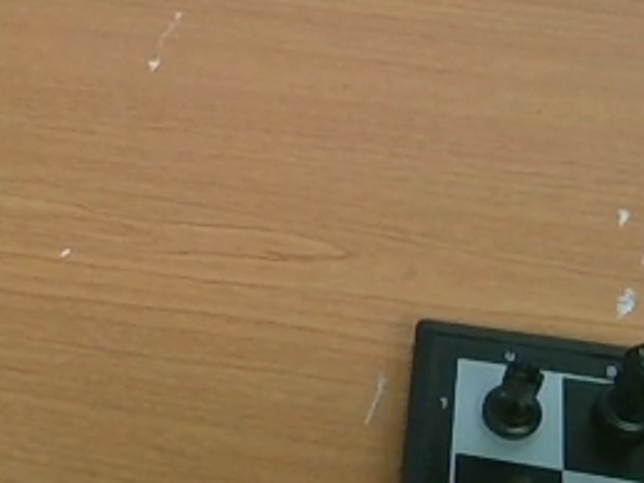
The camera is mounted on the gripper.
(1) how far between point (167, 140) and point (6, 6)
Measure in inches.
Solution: Straight line: 4.9 inches.
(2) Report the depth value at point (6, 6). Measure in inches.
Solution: 17.8 inches.
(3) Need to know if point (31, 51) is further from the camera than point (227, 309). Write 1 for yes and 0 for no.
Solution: 1
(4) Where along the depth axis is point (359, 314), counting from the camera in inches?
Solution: Roughly 13.9 inches from the viewpoint.
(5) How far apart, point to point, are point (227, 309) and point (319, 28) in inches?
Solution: About 6.1 inches, straight-line.
